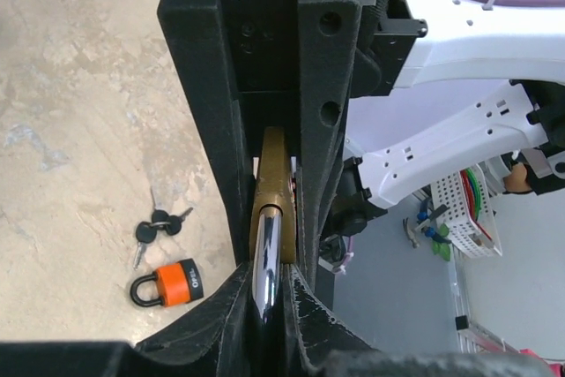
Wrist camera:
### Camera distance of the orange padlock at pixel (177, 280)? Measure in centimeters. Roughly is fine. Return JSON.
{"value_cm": 40}

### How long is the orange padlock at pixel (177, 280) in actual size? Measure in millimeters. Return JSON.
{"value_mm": 70}

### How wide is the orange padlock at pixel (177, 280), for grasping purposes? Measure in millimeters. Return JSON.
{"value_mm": 41}

